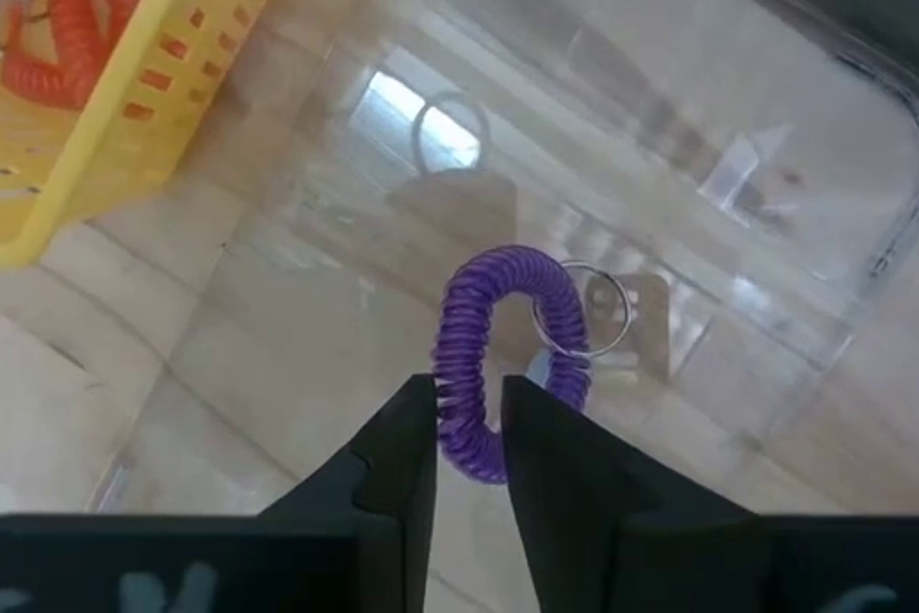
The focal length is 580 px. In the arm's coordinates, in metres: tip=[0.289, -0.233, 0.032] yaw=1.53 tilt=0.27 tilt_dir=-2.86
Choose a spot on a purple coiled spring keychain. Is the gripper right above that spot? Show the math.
Purple coiled spring keychain: pixel (512, 268)
Going straight down, the gripper lands at: (472, 393)
Error right in the picture ≈ 0.008 m
Error up in the picture ≈ 0.023 m
Picture right, in the arm's axes = (cos(yaw), sin(yaw)) = (cos(1.53), sin(1.53)) = (0.041, 0.999)
Picture up, in the arm's axes = (-sin(yaw), cos(yaw)) = (-0.999, 0.041)
Move = error right * picture right + error up * picture up = 0.008 * (0.041, 0.999) + 0.023 * (-0.999, 0.041) = (-0.023, 0.009) m
New position = tip + move = (0.289, -0.233) + (-0.023, 0.009) = (0.266, -0.224) m
Length of the move = sqrt((-0.023)^2 + 0.009^2) = 0.025 m
Lined up (within 0.02 m)? 0.025 >= 0.02, so no
